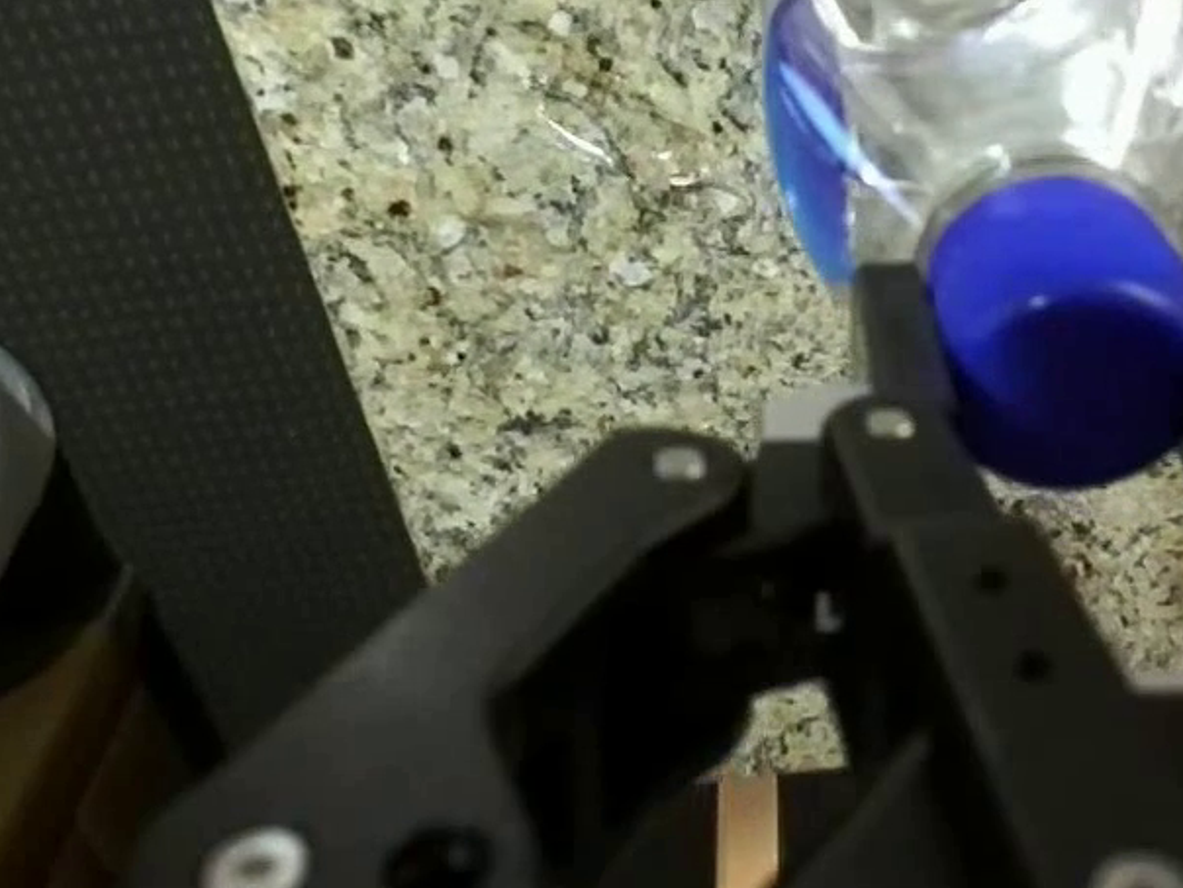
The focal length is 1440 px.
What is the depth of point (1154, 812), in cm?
7.5
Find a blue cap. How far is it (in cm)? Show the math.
Position in the image: (1068, 308)
Edge pixels: (1040, 178), (1107, 481)
Size in pixels = √((1107 - 1040)² + (481 - 178)²) = 310 px
Real size ≈ 3.5 cm
Distance = focal length · real size / size in pixels = 1440 · 3.5 / 310 = 16.3 cm
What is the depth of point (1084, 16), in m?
0.190
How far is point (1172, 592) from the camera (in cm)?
57.2
